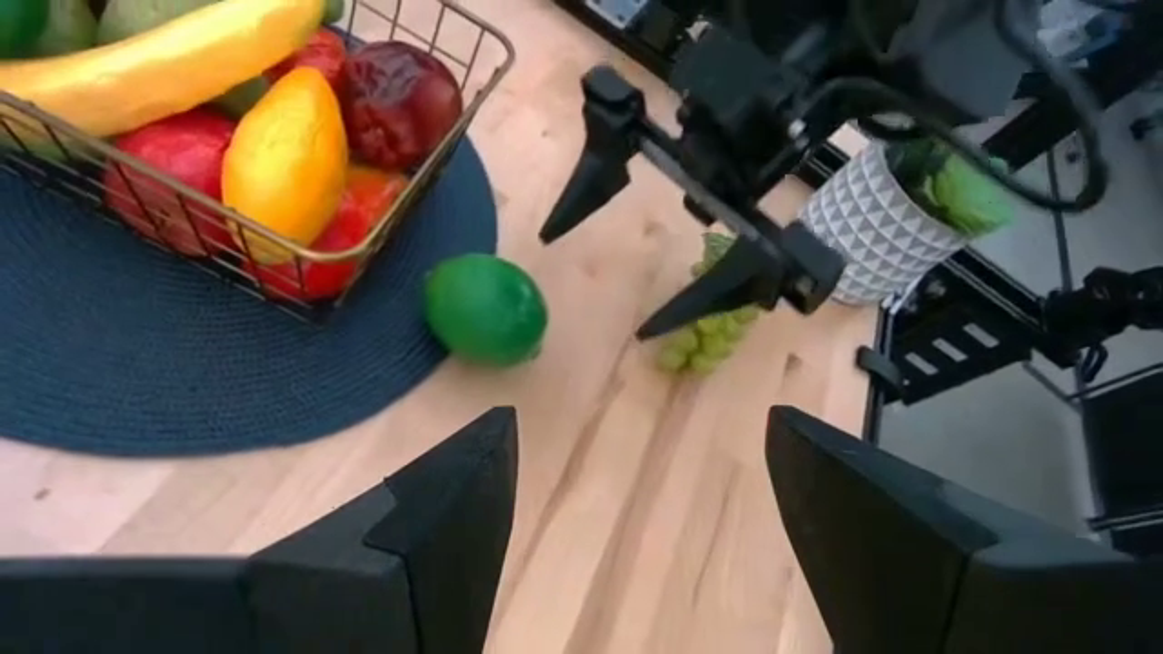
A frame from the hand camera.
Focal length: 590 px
Prompt: A puck slides from the banana horizontally toward the left border of the image. Will it go over the image's central vertical line?
Response: No

Prompt: Scanning the image right to left, which of the banana or the green lime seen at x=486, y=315 would the arm reach last?
Response: The banana

Prompt: If this photo were rotated 180 degrees, would the basket seen at x=66, y=164 end up left of centre?
Response: No

Prompt: After mirroring the image top-to-bottom, which would appear higher, the green lime or the banana?
Response: The green lime

Prompt: Would the basket seen at x=66, y=164 sit on the right once the photo is rotated through 180 degrees?
Response: Yes

